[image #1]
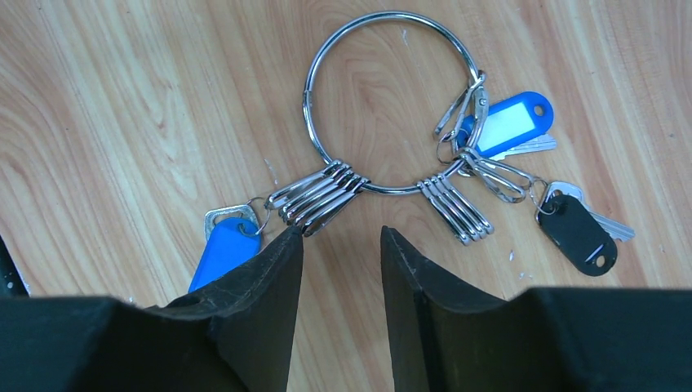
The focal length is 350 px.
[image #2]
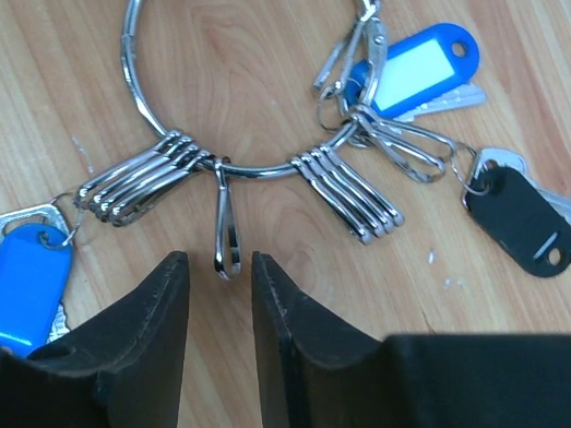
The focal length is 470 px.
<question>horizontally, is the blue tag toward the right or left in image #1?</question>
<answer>right</answer>
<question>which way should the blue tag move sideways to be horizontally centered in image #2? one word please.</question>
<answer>right</answer>
